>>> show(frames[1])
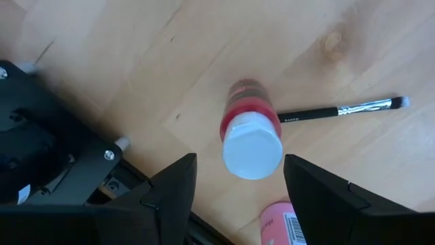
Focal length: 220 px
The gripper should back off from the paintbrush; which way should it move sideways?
left

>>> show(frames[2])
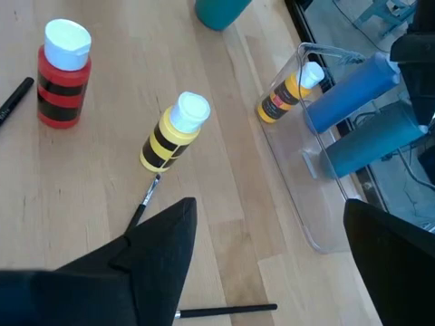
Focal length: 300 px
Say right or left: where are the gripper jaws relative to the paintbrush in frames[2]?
right

